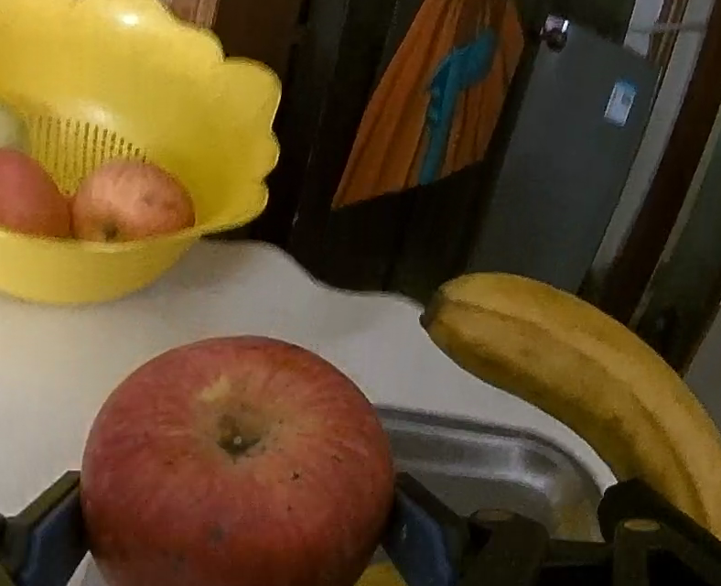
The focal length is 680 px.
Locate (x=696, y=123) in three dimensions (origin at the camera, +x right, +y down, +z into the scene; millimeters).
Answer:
(1125, -553, 1991)

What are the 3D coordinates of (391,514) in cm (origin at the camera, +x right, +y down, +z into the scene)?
(0.7, 4.2, 12.7)

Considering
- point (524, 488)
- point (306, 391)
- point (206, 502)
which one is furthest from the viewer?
point (524, 488)

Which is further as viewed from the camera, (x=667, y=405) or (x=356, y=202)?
(x=356, y=202)

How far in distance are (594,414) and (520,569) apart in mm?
95

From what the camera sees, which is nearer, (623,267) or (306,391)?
(306,391)

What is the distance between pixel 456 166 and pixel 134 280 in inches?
35.07

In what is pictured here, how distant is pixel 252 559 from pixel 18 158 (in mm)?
273

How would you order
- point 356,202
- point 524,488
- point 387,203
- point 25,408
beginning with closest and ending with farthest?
point 25,408 < point 524,488 < point 356,202 < point 387,203

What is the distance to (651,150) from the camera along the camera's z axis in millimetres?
2136

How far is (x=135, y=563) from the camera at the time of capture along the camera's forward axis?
0.107 metres

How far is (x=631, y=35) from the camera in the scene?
200.0 cm

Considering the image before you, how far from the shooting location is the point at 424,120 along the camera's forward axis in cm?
91.9

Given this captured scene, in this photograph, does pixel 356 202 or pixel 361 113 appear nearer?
pixel 361 113

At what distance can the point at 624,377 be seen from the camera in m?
0.168

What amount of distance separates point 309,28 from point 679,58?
186.9cm

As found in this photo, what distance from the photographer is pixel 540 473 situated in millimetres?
302

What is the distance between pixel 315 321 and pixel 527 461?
0.144m

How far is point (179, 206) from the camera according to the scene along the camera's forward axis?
0.332 meters

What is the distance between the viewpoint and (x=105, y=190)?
31.9 centimetres

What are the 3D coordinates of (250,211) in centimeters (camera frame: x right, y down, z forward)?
(-5.0, -3.7, 30.5)

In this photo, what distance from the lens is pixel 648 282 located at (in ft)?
7.258

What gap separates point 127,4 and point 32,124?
0.096 meters
